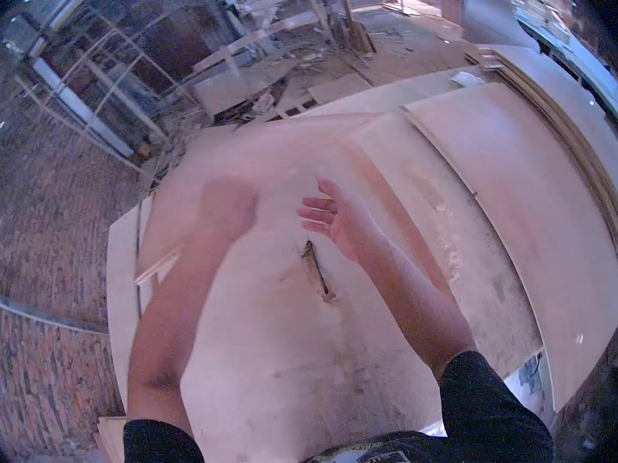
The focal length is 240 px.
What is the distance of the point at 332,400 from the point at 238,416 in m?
0.283

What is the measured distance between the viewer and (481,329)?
46.8 centimetres

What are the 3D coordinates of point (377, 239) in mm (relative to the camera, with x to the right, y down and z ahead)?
(99, 11, 335)

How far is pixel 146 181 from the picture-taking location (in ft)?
7.087

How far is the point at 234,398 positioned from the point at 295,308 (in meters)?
0.341

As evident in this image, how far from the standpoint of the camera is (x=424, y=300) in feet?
1.005

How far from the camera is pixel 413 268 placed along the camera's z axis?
31.7 cm

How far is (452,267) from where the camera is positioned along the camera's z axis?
0.565 m

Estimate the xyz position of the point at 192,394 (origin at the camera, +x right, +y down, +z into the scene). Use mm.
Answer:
(-367, 529, 566)

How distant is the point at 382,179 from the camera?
729 millimetres

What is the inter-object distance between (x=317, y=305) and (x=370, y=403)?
1.014 ft

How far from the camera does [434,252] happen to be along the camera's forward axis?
23.38 inches

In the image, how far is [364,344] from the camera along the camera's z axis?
53.9 cm

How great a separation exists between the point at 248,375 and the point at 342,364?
10.66 inches

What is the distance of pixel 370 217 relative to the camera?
34.2cm

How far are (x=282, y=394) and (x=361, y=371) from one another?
0.723ft

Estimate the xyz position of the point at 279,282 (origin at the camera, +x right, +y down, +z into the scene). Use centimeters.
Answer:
(-8.0, 14.4, 65.1)
